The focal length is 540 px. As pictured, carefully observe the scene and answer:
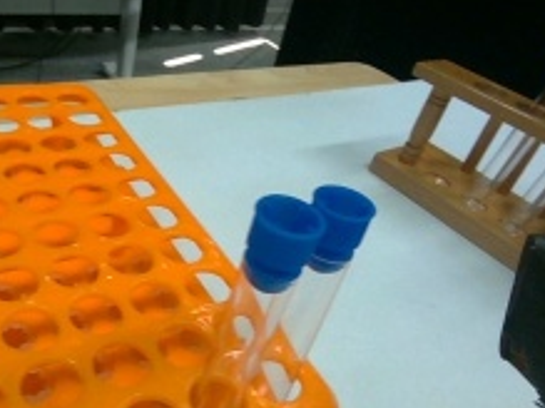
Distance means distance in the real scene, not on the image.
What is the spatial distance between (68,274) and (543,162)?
0.452 m

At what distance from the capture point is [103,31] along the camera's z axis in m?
2.227

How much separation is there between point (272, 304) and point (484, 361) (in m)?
0.193

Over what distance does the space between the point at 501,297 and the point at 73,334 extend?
0.856ft

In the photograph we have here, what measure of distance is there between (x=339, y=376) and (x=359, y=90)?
37.3cm

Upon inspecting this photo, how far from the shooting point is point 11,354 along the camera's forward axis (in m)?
0.153

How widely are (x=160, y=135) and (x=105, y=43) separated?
196.3 centimetres

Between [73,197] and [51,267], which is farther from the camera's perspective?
[73,197]

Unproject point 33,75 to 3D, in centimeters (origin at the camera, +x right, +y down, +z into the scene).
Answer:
(-81.9, -44.2, 177.3)

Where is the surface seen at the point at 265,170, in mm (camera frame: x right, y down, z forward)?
(-7, -23, 386)

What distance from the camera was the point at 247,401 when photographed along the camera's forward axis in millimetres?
165

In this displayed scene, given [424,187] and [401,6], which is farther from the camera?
[401,6]

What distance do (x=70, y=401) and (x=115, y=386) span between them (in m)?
0.014

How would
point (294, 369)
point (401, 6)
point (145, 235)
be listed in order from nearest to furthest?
point (294, 369) → point (145, 235) → point (401, 6)

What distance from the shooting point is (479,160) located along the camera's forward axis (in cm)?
42.8

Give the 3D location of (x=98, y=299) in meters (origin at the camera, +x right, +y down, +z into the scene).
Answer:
(-0.062, 0.034, 0.183)

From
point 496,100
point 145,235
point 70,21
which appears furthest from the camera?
point 70,21

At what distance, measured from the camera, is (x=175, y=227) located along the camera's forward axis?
0.228 m

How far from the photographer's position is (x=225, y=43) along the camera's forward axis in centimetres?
248.7

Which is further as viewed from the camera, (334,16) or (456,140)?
(334,16)

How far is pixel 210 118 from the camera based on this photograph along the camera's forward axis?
0.432 m

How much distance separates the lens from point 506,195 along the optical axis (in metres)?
0.417

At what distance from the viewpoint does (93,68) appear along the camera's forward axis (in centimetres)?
194.5
